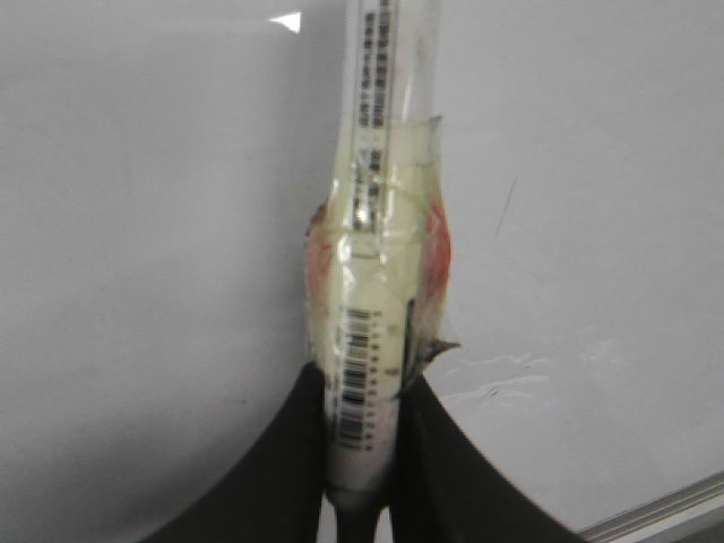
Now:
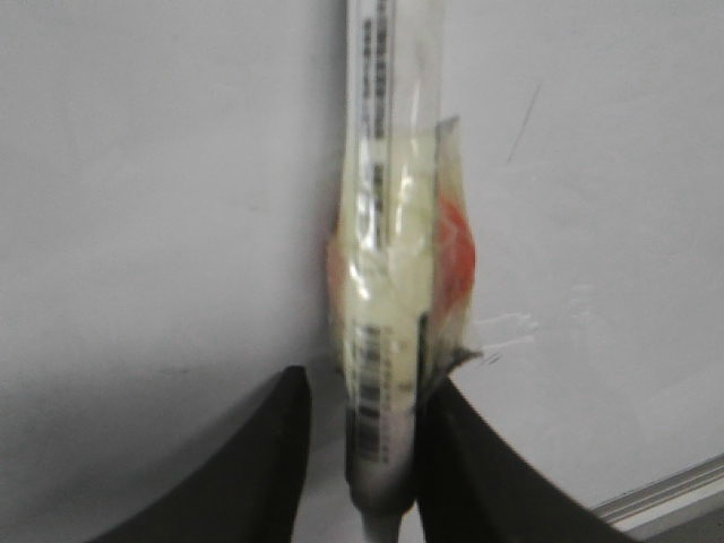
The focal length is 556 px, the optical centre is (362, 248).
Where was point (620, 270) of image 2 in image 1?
[596, 318]
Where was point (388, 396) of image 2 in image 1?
moved
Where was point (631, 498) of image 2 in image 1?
[625, 518]
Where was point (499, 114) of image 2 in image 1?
[486, 198]
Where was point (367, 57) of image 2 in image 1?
moved
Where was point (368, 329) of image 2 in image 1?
moved
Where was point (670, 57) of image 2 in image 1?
[620, 149]
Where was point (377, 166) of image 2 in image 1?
moved
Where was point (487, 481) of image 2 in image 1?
on the gripper
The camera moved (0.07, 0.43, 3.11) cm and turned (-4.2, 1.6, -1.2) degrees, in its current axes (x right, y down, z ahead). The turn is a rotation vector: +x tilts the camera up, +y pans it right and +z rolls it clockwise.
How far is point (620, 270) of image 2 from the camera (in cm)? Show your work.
In image 1: (596, 318)
Lens distortion: small
Without the rotation = (596, 318) rotated by (4.2, -1.6, 1.2) degrees = (575, 281)
Disparity in x = 575 - 620 = -45 px
Pixels from centre = 575 - 362 = 213 px
Depth = (focal length * move right - pixels from centre * move ahead) / disparity = (556 * 0.07 - 213 * 3.11) / (-45) = (38.92 - 662.43) / (-45) = -623.51 / (-45) = 13.9 cm
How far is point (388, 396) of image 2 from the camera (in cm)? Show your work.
In image 1: it moved, so can't triangulate
Depth ≈ 8.9 cm
